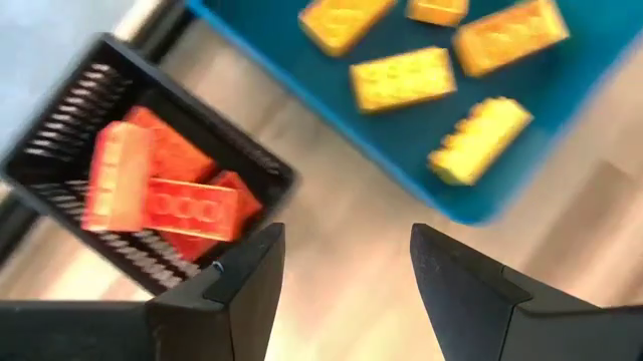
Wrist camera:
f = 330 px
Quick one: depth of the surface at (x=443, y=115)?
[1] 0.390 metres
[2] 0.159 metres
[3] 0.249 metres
[3]
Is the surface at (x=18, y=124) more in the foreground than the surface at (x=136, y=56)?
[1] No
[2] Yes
[1]
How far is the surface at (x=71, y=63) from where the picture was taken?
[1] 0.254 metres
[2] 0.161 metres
[1]
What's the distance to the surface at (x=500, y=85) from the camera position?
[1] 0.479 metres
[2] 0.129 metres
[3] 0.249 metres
[3]
